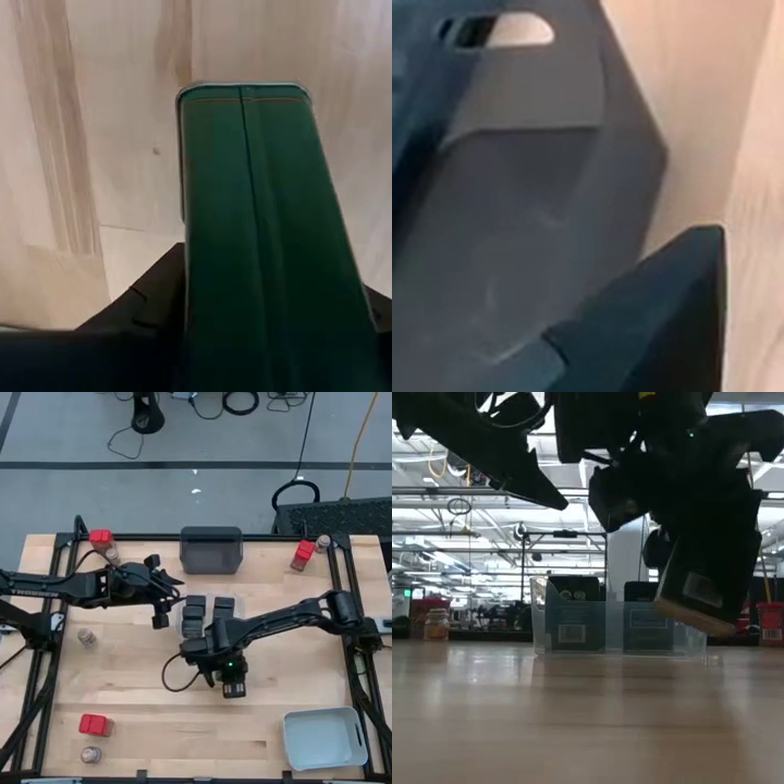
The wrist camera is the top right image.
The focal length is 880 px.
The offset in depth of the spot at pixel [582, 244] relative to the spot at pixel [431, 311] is -8.0 cm.
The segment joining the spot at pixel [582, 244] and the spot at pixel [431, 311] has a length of 10.6 cm.
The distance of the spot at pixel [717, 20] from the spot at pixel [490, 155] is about 12.4 cm.
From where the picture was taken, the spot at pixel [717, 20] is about 41.4 cm away.
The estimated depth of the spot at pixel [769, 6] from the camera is 40.3 cm.
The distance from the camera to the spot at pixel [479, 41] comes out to 39.2 cm.
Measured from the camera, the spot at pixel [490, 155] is 43.0 cm away.
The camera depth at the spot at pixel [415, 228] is 42.6 cm.
